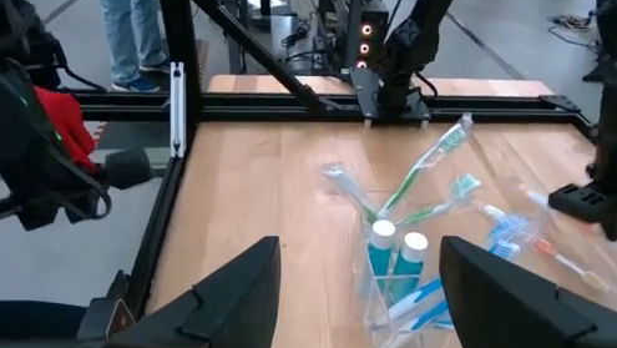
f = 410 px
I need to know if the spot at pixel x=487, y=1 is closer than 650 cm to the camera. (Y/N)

Y

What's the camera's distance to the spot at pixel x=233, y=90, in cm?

81.2 cm

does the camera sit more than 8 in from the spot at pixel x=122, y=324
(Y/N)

Y

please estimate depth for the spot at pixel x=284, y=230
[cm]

52.0 cm

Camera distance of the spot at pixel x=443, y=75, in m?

2.934 m

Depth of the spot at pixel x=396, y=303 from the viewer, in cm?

38.6 cm

